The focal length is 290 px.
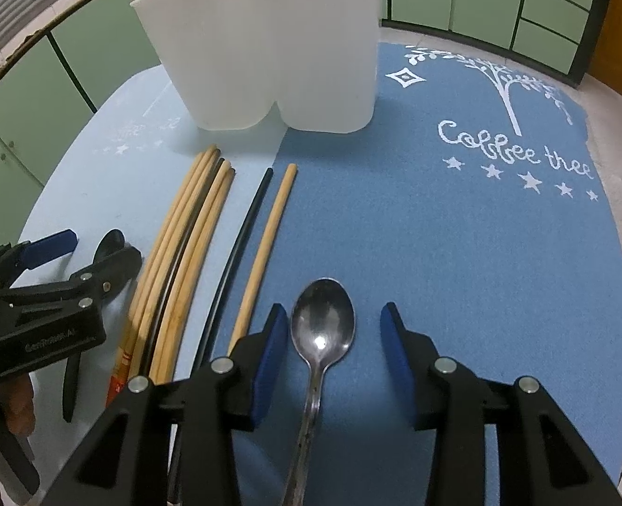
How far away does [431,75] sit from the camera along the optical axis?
0.645 feet

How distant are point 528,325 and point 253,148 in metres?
0.196

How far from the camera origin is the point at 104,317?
0.480 ft

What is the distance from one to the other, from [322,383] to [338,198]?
0.312 feet

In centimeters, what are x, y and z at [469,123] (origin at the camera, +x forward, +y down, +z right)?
(16.7, -9.2, 11.2)

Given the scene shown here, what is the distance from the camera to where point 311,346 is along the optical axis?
118 mm

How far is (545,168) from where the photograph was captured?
14.2 cm

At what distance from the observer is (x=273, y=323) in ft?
0.350

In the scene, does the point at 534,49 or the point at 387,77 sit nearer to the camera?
the point at 387,77

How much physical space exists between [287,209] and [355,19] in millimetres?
108

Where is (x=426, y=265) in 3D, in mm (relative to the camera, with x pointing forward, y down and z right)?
(131, 6, 56)

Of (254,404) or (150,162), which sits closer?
(254,404)

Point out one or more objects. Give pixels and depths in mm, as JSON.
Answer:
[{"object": "metal spoon", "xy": [322, 324], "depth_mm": 120}]

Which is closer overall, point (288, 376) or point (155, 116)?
point (288, 376)

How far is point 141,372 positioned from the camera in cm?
12.5

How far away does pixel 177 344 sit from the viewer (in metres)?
0.130

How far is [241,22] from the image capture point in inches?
4.55

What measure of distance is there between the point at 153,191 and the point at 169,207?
0.027 meters
